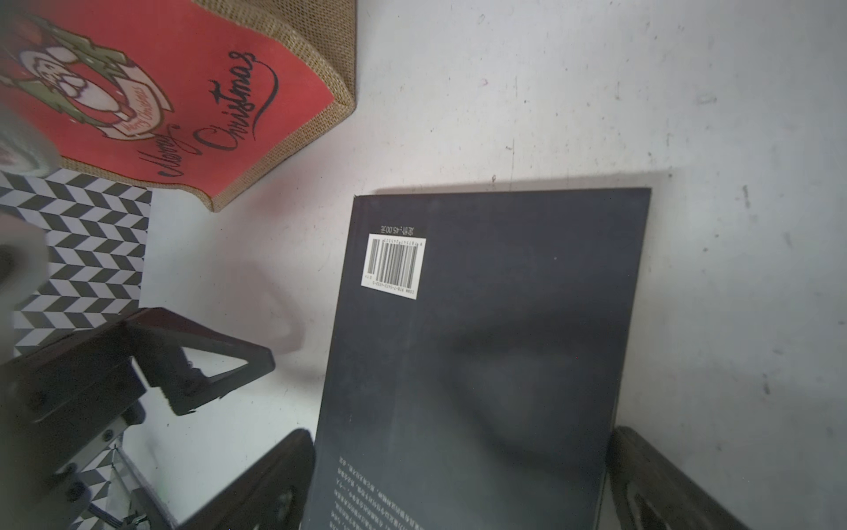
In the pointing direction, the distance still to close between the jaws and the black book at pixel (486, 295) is 0.034 m.
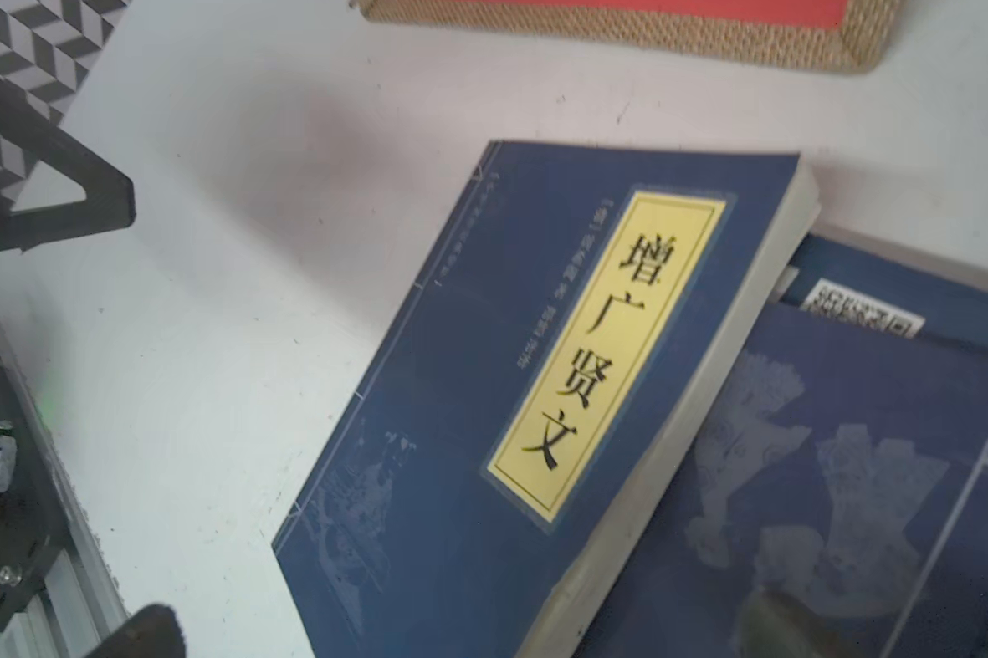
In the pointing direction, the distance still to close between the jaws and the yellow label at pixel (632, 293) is 0.078 m.
